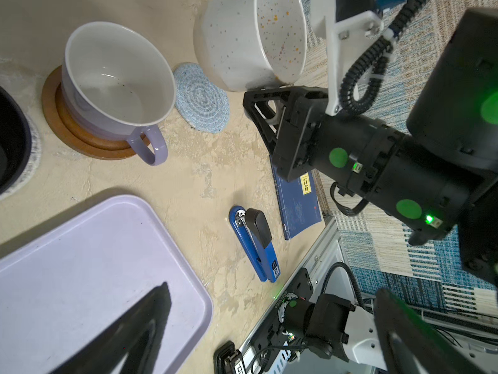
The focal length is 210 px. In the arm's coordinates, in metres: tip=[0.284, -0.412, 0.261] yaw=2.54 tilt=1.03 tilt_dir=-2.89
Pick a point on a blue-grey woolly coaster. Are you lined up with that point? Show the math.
Blue-grey woolly coaster: pixel (201, 98)
Spot straight below the gripper: (125, 260)
Offset right in the image ≈ 0.070 m
Offset up in the image ≈ 0.230 m
Image right, in the arm's axes = (cos(yaw), sin(yaw)) = (cos(2.54), sin(2.54)) = (-0.824, 0.566)
Image up, in the arm's axes = (-sin(yaw), cos(yaw)) = (-0.566, -0.824)
Move = offset right * image right + offset up * image up = 0.070 * (-0.824, 0.566) + 0.230 * (-0.566, -0.824) = (-0.188, -0.150) m
New position = tip + move = (0.284, -0.412) + (-0.188, -0.150) = (0.096, -0.562) m
Length of the move = sqrt((-0.188)^2 + (-0.150)^2) = 0.241 m
Lined up (within 0.02 m)? 0.241 >= 0.02, so no
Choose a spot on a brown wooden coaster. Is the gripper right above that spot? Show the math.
Brown wooden coaster: pixel (79, 140)
Spot straight below the gripper: (125, 260)
Offset right in the image ≈ -0.062 m
Offset up in the image ≈ 0.120 m
Image right, in the arm's axes = (cos(yaw), sin(yaw)) = (cos(2.54), sin(2.54)) = (-0.824, 0.566)
Image up, in the arm's axes = (-sin(yaw), cos(yaw)) = (-0.566, -0.824)
Move = offset right * image right + offset up * image up = -0.062 * (-0.824, 0.566) + 0.120 * (-0.566, -0.824) = (-0.017, -0.134) m
New position = tip + move = (0.284, -0.412) + (-0.017, -0.134) = (0.267, -0.546) m
Length of the move = sqrt((-0.017)^2 + (-0.134)^2) = 0.135 m
Lined up (within 0.02 m)? 0.135 >= 0.02, so no
